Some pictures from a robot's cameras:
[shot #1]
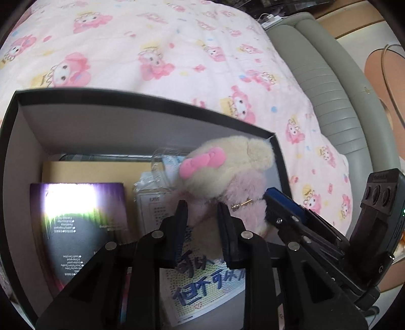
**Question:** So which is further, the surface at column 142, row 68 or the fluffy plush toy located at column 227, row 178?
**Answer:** the surface at column 142, row 68

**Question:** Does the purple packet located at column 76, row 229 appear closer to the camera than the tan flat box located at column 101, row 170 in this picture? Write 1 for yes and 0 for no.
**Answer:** 1

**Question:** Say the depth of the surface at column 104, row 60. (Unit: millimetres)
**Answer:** 160 millimeters

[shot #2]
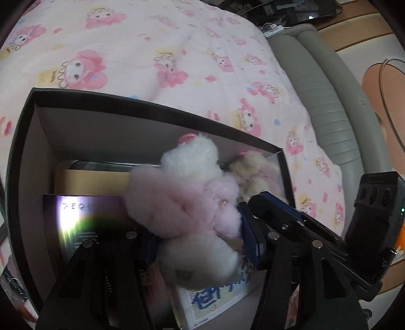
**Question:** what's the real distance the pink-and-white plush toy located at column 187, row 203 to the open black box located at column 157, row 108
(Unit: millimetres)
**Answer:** 64 millimeters

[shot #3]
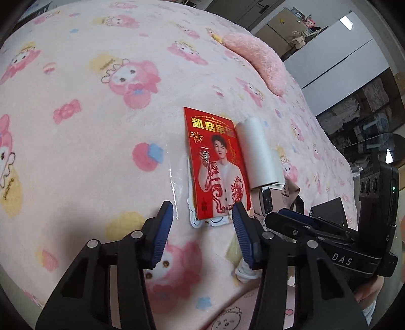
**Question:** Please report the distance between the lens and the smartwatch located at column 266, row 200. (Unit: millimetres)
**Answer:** 230 millimeters

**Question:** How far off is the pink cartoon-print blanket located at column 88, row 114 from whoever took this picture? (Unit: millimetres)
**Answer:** 116 millimeters

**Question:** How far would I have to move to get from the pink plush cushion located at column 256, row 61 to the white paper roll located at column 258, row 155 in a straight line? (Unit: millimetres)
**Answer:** 505 millimeters

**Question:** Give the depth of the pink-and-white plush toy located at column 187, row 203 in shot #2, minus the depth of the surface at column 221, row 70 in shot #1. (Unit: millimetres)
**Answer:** -207 millimeters

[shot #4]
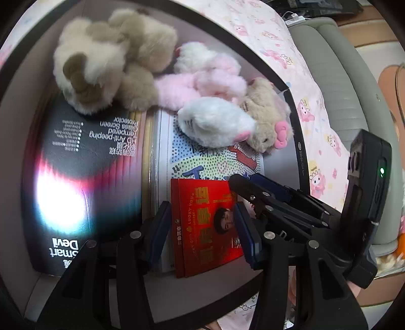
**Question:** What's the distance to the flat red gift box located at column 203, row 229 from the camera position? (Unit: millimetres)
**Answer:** 134 millimeters

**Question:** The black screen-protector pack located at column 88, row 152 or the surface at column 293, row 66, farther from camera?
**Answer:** the surface at column 293, row 66

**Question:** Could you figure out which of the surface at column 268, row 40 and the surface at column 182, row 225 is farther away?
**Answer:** the surface at column 268, row 40

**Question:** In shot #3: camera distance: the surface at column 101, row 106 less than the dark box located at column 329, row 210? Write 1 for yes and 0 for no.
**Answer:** 1

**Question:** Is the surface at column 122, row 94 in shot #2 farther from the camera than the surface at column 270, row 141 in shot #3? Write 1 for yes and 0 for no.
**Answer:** 0

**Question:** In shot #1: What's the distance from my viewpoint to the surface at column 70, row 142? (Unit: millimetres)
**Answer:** 115 millimeters

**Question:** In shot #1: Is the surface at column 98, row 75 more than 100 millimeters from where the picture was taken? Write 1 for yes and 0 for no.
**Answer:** 1

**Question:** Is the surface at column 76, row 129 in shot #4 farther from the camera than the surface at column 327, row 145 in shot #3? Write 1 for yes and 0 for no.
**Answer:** 0

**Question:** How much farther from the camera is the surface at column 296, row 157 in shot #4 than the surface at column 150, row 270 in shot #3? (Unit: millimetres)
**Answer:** 85 millimeters

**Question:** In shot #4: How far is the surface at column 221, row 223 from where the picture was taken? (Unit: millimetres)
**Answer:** 147 millimeters

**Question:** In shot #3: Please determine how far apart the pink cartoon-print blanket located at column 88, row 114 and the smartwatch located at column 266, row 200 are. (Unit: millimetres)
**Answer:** 264 millimeters

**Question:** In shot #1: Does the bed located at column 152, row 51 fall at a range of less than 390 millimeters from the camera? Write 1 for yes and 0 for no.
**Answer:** 1

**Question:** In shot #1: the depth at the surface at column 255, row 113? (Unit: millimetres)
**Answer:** 304 millimeters

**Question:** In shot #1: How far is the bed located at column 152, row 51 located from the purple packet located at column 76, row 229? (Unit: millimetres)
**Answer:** 287 millimeters

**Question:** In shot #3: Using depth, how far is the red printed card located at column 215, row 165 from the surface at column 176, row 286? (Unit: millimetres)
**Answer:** 140 millimeters

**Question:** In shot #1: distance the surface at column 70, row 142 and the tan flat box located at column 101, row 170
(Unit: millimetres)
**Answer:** 46 millimeters

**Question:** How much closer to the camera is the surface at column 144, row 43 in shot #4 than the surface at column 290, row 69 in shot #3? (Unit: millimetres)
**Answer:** 1249 millimeters

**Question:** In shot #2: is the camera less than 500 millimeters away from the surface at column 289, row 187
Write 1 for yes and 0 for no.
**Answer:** 1

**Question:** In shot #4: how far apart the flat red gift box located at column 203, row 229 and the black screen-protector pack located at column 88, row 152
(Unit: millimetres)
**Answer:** 116 millimeters

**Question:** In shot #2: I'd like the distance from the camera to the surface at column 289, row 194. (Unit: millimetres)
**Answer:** 211 millimeters

